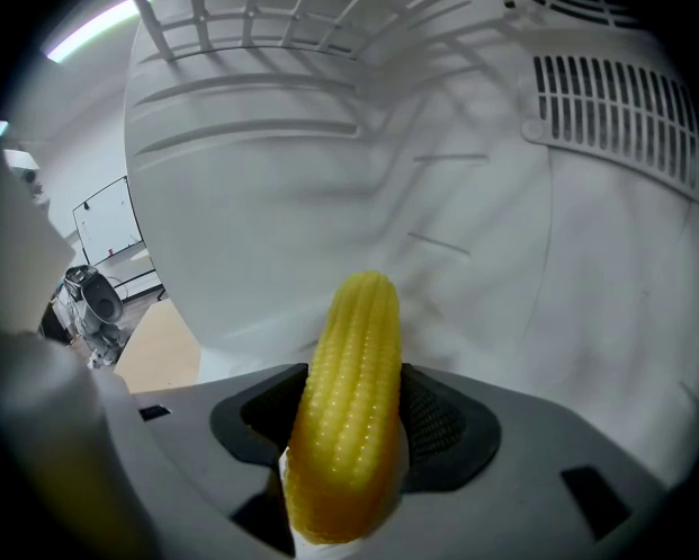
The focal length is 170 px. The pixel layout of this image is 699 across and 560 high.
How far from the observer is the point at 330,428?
73mm

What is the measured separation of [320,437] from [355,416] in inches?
0.86

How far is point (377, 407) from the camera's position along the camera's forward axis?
0.084 m

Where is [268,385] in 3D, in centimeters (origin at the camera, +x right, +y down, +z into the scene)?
(-3.9, 5.1, 7.0)

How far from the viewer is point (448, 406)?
58 mm

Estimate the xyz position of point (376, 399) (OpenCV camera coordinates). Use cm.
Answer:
(1.5, 7.0, 8.7)

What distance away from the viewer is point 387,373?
0.319 feet

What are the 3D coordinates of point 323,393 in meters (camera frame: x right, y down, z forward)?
(-0.015, 0.064, 0.086)

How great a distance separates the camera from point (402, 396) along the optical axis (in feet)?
0.310

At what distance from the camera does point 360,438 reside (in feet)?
0.232

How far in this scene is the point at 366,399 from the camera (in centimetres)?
8.6

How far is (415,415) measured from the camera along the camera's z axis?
8.0cm

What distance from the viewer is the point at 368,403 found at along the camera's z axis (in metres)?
0.084
